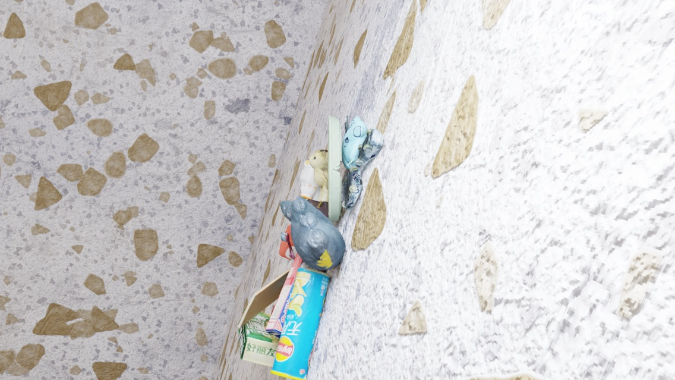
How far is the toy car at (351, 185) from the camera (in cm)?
106.1
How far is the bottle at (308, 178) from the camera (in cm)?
151.1
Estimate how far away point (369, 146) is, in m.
1.01
